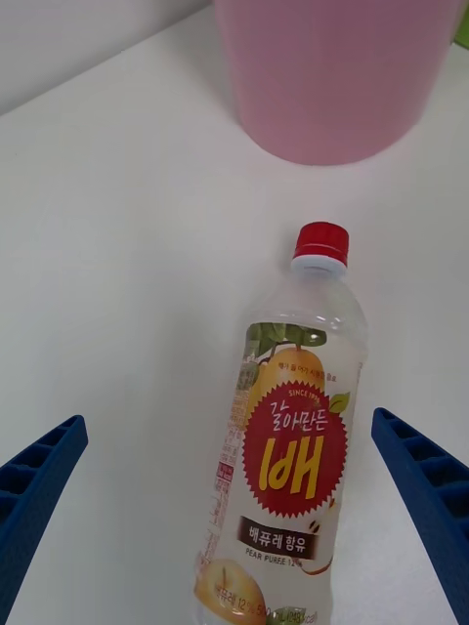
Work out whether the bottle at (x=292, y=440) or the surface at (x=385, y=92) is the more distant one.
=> the surface at (x=385, y=92)
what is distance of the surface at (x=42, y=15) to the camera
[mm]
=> roughly 301 millimeters
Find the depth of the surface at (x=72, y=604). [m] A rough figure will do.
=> roughly 0.22 meters
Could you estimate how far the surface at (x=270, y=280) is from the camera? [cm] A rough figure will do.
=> roughly 27 centimeters
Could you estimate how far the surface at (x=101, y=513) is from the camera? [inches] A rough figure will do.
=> roughly 9 inches
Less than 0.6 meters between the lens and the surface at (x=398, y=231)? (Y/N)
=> Y
